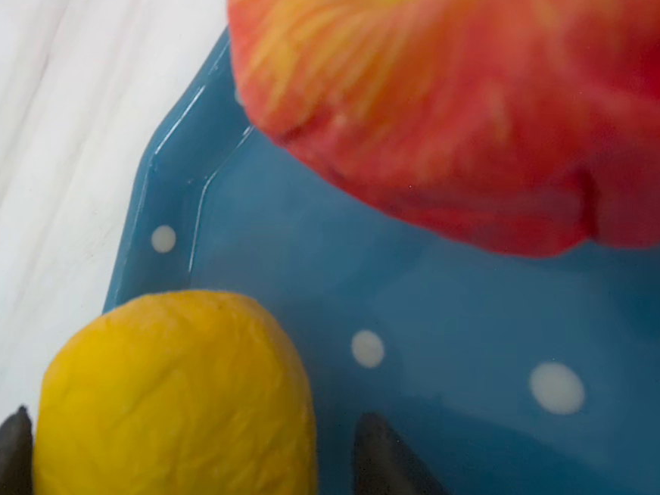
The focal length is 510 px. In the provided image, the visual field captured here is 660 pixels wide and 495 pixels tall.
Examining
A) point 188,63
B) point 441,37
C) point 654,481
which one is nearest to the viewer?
point 441,37

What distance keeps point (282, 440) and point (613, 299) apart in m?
0.057

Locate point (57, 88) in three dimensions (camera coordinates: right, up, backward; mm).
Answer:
(-119, 64, -196)

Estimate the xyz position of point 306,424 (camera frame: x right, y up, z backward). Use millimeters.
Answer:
(-5, -27, -92)

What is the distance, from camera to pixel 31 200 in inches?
7.72

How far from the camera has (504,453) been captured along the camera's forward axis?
0.104 m

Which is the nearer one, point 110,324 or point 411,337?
point 110,324

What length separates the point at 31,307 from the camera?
0.187m

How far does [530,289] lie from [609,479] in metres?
0.027

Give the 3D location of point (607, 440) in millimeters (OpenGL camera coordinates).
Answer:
(40, -26, -99)

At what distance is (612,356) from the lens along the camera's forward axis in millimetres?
99

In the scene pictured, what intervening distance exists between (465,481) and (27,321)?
16.3cm

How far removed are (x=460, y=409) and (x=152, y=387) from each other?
0.058 meters

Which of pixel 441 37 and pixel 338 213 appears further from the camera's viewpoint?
pixel 338 213

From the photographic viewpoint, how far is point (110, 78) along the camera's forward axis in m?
0.179

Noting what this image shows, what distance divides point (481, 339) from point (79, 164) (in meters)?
0.152

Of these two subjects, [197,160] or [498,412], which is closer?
[498,412]

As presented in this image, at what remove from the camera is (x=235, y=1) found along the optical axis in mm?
57

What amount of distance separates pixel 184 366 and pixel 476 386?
54 mm

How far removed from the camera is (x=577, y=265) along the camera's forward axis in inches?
3.96

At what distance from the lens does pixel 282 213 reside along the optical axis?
126 millimetres

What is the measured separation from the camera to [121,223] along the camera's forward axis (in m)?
0.168

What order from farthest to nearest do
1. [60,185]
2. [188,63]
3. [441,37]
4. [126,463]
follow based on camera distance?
[60,185], [188,63], [126,463], [441,37]
